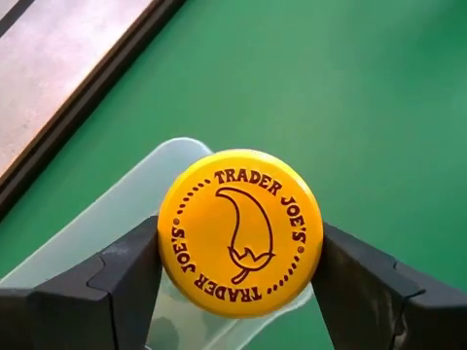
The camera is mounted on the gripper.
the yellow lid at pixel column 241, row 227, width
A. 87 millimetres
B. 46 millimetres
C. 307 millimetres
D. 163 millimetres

B.

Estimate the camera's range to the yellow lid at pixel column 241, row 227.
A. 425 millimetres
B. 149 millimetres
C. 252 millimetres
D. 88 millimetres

D.

